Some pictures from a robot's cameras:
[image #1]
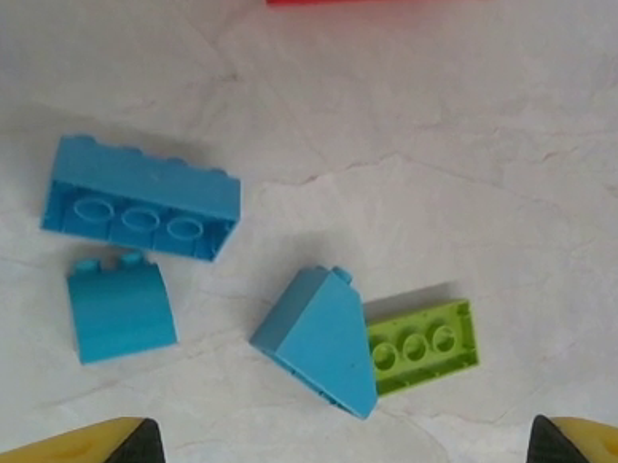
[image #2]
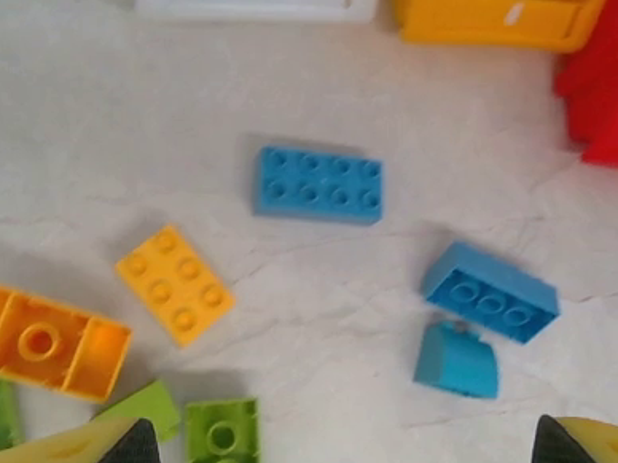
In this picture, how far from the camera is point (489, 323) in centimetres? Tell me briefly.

Approximately 32.8 cm.

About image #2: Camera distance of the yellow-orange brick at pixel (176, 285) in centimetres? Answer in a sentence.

Its depth is about 28.3 cm.

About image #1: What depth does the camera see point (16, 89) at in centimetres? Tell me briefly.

Around 23.1 cm.

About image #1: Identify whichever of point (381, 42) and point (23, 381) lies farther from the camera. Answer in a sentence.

Point (381, 42) is the farther one.

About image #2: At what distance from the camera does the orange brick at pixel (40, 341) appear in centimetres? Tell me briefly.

Maybe 24.8 cm.

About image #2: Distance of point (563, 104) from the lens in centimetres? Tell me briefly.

Approximately 38.5 cm.

